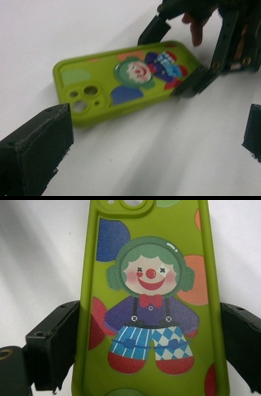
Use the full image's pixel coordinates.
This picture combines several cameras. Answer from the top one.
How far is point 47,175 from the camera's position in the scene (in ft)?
0.231

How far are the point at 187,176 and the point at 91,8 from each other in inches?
11.20

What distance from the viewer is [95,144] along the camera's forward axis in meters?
0.168

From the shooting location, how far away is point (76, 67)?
0.179 meters

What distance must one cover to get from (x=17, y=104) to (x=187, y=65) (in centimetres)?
18.3

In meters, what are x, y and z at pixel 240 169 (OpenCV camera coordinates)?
(0.105, 0.068, 0.160)

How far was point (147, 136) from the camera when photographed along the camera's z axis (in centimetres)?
17.4

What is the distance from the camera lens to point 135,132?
0.579 feet

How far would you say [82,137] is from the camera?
17.1 cm

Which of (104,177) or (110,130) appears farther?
(110,130)

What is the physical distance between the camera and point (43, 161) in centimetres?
6.8

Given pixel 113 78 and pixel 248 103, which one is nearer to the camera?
pixel 113 78

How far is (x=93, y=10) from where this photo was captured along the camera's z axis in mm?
292

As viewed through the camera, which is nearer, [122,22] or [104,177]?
[104,177]

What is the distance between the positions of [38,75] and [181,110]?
0.551 ft

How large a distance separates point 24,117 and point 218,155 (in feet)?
0.634

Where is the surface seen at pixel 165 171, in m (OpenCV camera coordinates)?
(0.031, 0.066, 0.156)
